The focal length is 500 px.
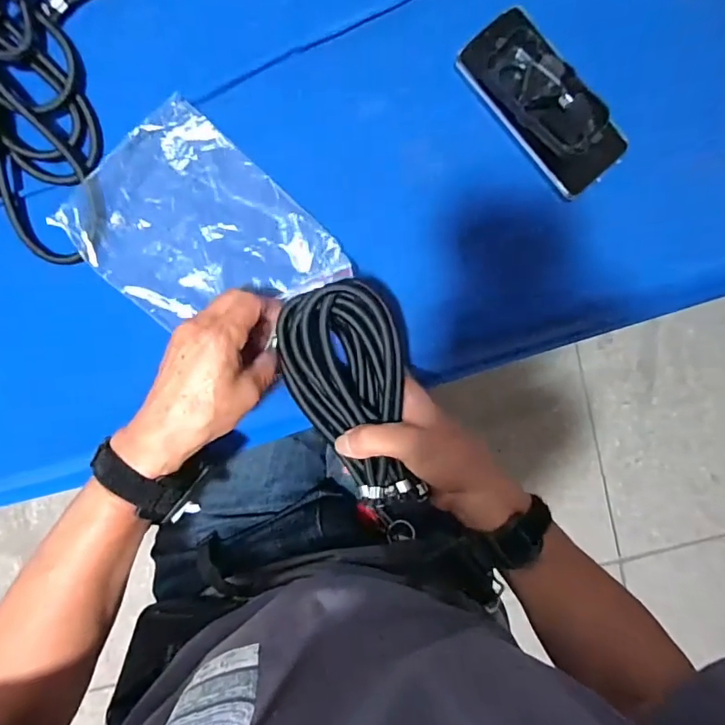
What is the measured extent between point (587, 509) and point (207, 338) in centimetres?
112.4

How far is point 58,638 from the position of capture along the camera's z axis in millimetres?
314

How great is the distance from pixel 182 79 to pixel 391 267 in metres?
0.24

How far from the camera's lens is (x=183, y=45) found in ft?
1.50

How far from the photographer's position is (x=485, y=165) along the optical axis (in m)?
0.46

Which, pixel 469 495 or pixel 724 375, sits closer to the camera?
pixel 469 495

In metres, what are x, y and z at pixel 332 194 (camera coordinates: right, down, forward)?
(-0.030, -0.162, 0.502)

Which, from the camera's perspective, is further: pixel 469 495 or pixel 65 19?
pixel 65 19

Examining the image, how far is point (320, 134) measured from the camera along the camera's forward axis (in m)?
0.49

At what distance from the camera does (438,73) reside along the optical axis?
1.512 ft

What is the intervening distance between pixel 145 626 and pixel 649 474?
1169 millimetres

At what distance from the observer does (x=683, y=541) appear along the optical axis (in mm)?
1194

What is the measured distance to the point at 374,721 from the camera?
0.23 meters

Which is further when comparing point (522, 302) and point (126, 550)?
point (522, 302)

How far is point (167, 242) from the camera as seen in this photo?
0.43 m

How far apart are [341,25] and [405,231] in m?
0.18

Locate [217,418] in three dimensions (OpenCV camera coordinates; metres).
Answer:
(-0.104, 0.042, 0.353)

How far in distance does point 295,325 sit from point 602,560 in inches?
45.33

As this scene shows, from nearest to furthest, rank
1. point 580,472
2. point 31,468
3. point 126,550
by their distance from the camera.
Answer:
point 126,550
point 31,468
point 580,472

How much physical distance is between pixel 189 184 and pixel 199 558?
1.102 feet

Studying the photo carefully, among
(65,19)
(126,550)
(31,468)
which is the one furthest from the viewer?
(31,468)

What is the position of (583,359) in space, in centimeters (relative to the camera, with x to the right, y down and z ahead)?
(53.2, -0.2, 120.3)

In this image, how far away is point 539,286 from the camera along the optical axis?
48.8cm
